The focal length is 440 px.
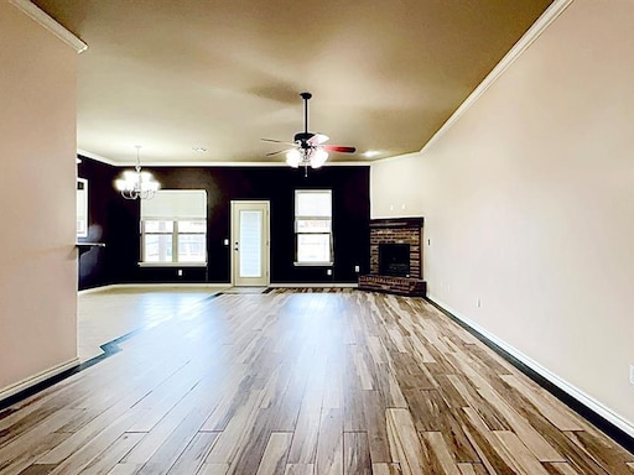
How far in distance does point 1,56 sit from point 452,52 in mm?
3713

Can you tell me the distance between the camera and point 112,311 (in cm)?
691

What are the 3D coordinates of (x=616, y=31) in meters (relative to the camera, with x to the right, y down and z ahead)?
(1.76, -1.21, 2.56)

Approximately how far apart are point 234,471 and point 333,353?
2.29 metres

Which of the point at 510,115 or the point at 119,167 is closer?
the point at 510,115

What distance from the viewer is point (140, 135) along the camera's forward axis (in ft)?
25.0

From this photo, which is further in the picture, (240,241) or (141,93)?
(240,241)

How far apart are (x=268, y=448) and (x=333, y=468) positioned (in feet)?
1.32

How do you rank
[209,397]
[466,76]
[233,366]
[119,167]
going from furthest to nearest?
[119,167]
[466,76]
[233,366]
[209,397]

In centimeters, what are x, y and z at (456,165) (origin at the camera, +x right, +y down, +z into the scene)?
(203, -105, 635)

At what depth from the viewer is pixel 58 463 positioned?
2.18 metres

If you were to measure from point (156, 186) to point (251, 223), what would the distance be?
2296 millimetres

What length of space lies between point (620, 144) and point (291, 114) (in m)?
4.50

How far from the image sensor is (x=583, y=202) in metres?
2.88

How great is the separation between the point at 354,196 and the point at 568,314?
7.43 meters

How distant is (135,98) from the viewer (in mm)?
5586

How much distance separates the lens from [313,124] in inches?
268

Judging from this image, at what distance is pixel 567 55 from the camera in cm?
313

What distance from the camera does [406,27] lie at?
3701mm

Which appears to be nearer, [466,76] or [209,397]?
[209,397]

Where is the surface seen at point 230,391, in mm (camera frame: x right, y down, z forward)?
(-635, 1137, 3234)

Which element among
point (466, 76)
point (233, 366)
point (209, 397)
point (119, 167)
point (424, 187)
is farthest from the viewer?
point (119, 167)

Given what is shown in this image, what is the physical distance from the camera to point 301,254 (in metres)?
10.5
